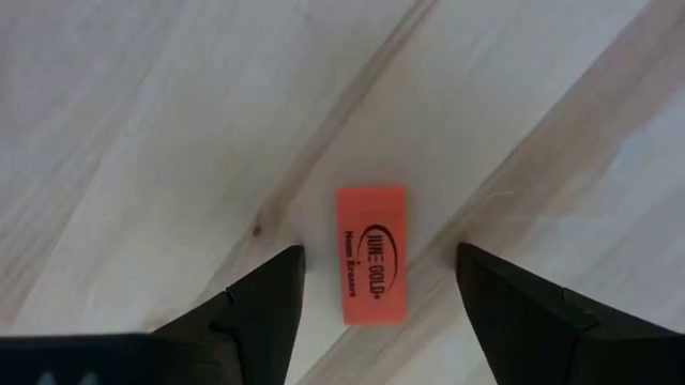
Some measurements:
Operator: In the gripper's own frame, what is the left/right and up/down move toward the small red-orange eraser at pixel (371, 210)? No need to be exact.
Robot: left: 0 cm, then up: 2 cm
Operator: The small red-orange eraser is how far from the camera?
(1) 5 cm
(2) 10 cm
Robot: 2
